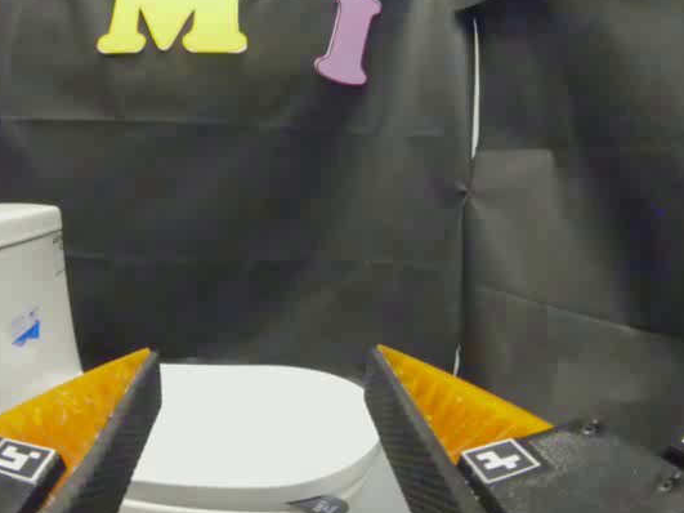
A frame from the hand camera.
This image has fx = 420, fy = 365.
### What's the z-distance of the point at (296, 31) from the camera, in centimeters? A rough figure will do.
92 centimeters from the camera.

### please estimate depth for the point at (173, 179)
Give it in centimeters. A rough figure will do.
It's 97 centimeters away.

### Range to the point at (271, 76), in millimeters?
Estimated at 943 millimeters.

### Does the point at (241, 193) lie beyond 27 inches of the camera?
yes

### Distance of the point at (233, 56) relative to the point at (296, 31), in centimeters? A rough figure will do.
~18 centimeters

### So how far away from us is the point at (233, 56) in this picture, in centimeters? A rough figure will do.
90 centimeters from the camera.

